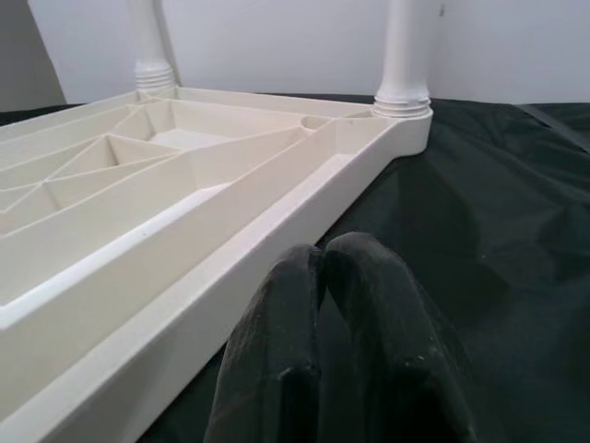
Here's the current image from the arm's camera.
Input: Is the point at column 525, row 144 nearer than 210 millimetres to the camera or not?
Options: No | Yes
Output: No
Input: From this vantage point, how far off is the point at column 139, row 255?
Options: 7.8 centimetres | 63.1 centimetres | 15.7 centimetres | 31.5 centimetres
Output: 15.7 centimetres
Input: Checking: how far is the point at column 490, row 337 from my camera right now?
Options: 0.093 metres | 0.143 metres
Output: 0.143 metres
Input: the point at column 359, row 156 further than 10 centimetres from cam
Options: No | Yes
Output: Yes
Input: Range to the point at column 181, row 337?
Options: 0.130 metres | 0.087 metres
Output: 0.130 metres
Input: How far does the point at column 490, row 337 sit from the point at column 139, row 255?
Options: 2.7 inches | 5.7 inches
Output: 5.7 inches
